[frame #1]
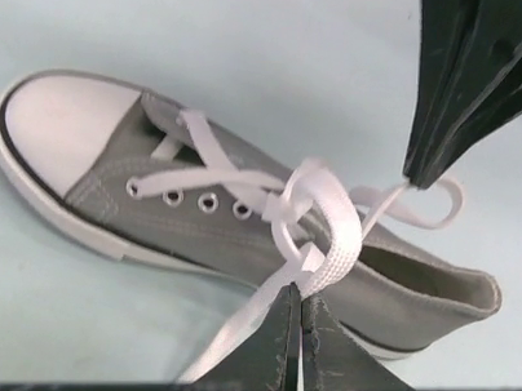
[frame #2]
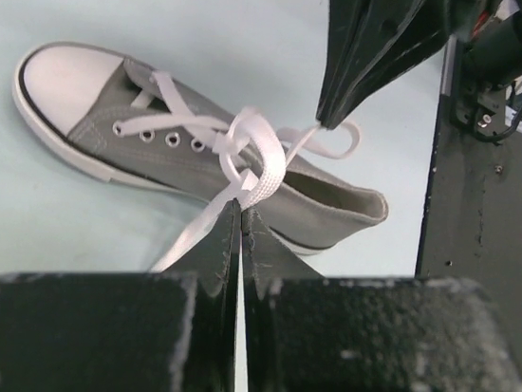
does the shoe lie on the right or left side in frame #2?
Left.
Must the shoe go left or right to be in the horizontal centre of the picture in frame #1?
Right.
